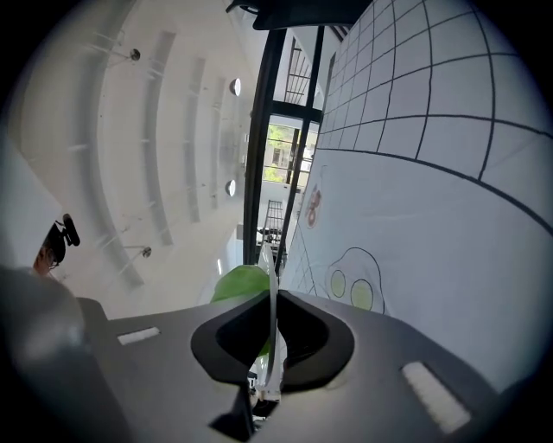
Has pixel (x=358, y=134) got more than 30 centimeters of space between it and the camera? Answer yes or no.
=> no
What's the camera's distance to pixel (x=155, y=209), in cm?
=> 245.1 centimeters
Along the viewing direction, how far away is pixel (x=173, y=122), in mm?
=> 2236 millimeters
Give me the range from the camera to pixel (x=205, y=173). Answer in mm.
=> 4028 millimeters
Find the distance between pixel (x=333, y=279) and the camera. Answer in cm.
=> 22.2 centimeters
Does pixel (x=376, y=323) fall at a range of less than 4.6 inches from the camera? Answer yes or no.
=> yes
